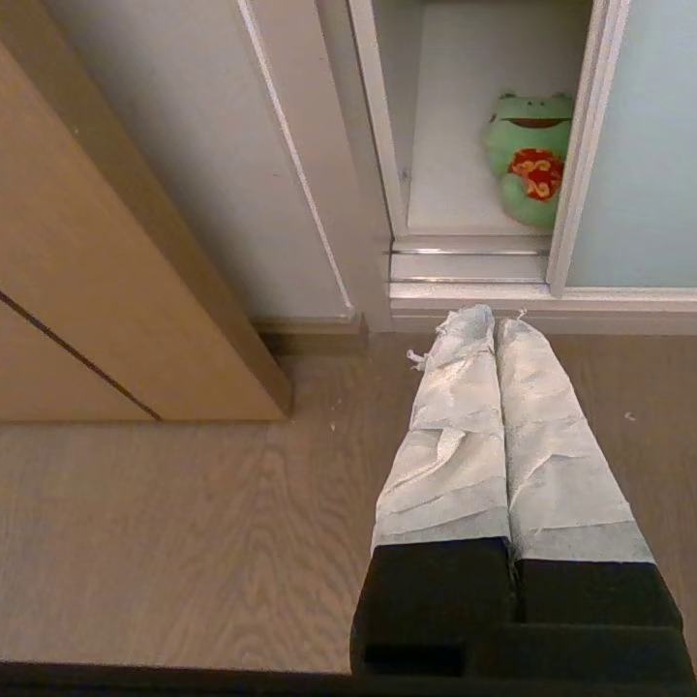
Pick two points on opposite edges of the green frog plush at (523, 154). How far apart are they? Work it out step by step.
Actual span: about 15.5 cm
Opposite edges: (513, 218), (532, 97)
Span in pixels = sqrt((532 - 513)^2 + (218 - 97)^2) = 122 px
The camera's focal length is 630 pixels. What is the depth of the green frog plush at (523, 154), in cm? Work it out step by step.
Distance from the camera = focal length * actual span / span in pixels = 630 * 15.5 / 122 = 80.0 cm
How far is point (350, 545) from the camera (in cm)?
71.9
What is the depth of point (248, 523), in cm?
73.6
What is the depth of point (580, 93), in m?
0.496
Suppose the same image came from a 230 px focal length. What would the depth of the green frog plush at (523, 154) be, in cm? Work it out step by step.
Distance from the camera = focal length * actual span / span in pixels = 230 * 15.5 / 122 = 29.2 cm
